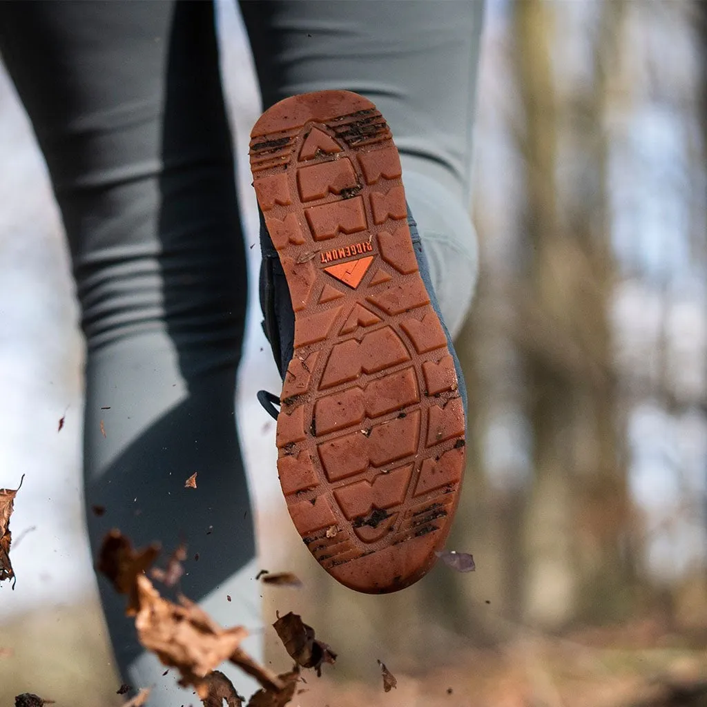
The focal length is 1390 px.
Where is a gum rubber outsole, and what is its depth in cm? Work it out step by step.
Location: (356, 349)
Endpoints: (321, 94), (391, 589)
Span in pixels = sqrt((391 - 321)^2 + (589 - 94)^2) = 500 px
Real span: about 28.0 cm
Depth = focal length * real span / span in pixels = 1390 * 28.0 / 500 = 77.8 cm
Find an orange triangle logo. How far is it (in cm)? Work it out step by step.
Location: (351, 270)
Endpoints: (331, 276), (373, 261)
Span in pixels = sqrt((373 - 331)^2 + (276 - 261)^2) = 45 px
Real span: about 2.5 cm
Depth = focal length * real span / span in pixels = 1390 * 2.5 / 45 = 77.2 cm
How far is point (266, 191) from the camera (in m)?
0.80
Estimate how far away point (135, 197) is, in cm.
87.2
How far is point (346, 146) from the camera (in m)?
0.81
